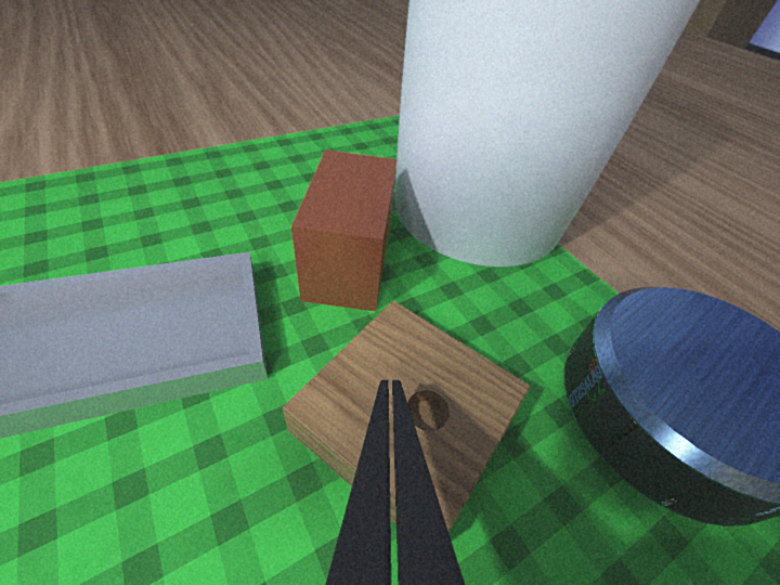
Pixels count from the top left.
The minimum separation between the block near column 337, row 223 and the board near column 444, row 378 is 1.1 cm.
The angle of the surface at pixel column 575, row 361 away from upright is 0°.
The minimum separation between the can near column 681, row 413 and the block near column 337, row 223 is 8.6 cm.
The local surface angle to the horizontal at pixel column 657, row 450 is 89°.
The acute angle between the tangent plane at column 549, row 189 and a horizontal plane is 88°.
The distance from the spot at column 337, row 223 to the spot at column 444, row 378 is 7.3 cm.
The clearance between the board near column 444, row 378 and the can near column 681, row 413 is 2.2 cm.
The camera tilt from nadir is 42°.
